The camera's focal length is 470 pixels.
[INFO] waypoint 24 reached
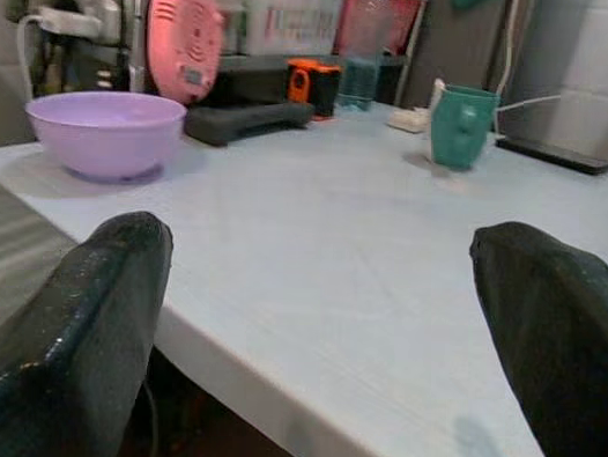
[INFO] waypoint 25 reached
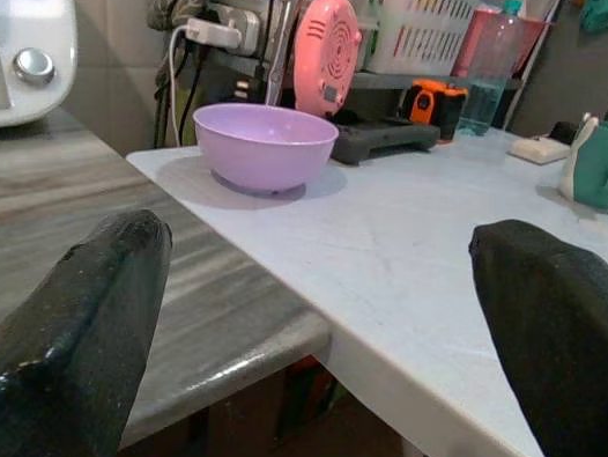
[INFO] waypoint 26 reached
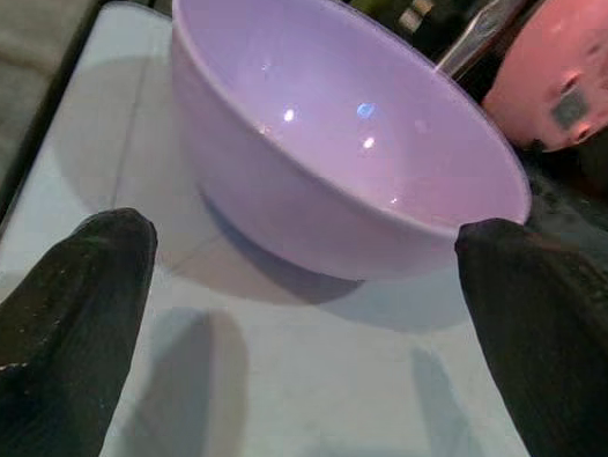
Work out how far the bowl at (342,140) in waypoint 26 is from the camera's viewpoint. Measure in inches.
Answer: About 8.4 inches.
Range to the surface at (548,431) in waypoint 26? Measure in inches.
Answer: Roughly 2.9 inches.
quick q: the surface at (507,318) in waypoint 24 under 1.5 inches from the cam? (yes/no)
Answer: No
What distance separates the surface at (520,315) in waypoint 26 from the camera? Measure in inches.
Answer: The surface at (520,315) in waypoint 26 sits about 3.2 inches away.
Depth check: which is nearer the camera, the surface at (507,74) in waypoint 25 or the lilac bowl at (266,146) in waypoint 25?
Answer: The closer one is the lilac bowl at (266,146) in waypoint 25.
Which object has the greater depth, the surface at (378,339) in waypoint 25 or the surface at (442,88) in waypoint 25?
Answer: The surface at (442,88) in waypoint 25 is the farther one.
